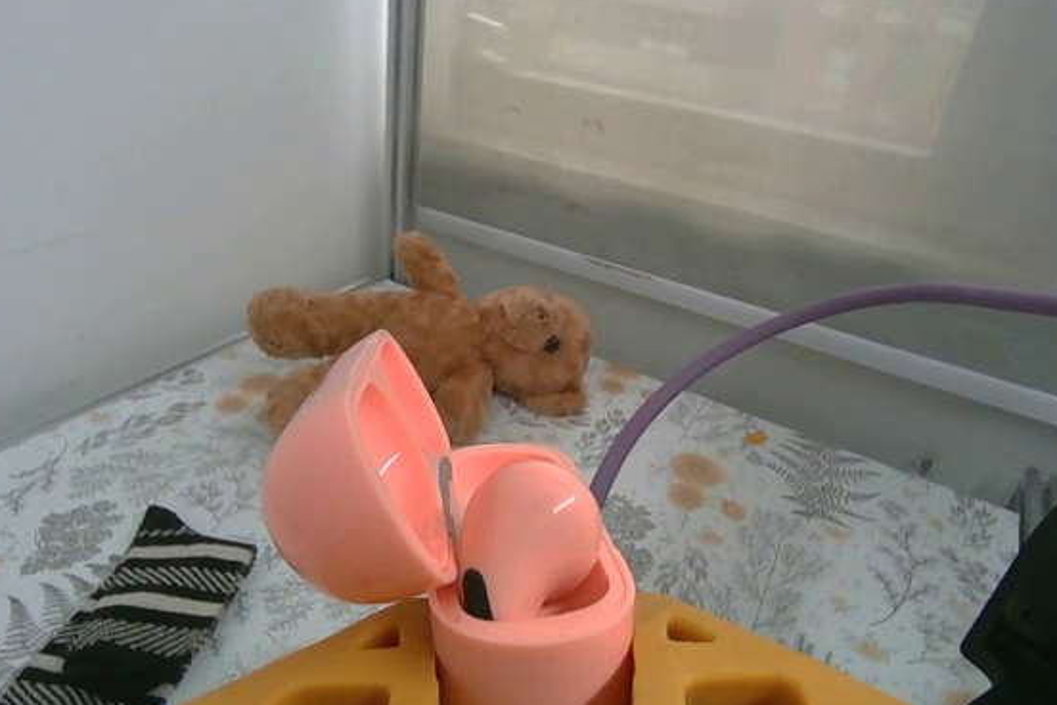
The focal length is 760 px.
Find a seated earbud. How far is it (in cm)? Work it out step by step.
Position in the image: (531, 533)
Edge pixels: (460, 540), (600, 540)
Apparent size = 600 - 460 = 140 px
True size ≈ 1.5 cm
Depth = focal length × true size / apparent size = 760 × 1.5 / 140 = 8.1 cm
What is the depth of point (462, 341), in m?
0.68
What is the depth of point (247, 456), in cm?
60.4
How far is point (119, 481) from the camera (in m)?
0.56
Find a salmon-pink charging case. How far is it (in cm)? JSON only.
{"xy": [535, 690], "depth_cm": 7.1}
